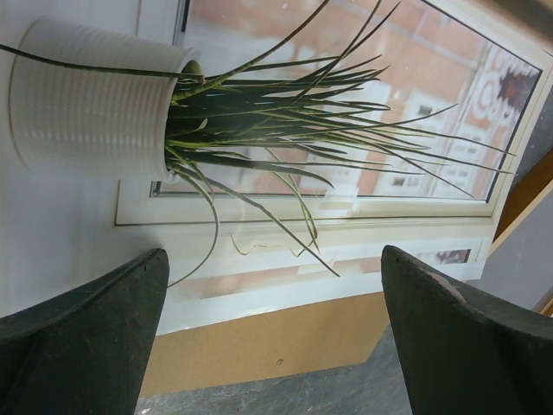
How far away does the spot at pixel (315, 272) sit from the point where this was shot? Roughly is fine.
Answer:
8 in
How far away does the spot at pixel (4, 171) sit from the point where this was shot? Roughly is fine.
Answer:
4 in
How far away does the spot at pixel (350, 54) sit from the point where this was shot? Roughly is fine.
Answer:
6 in
How far away does the spot at pixel (136, 162) sit from the point where this was shot? Roughly is fine.
Answer:
5 in
How far away does the spot at pixel (499, 309) sit from the point where this was shot? Roughly is fine.
Answer:
3 in
How far away does the spot at pixel (447, 49) sit from the point where this was shot? Roughly is fine.
Answer:
8 in
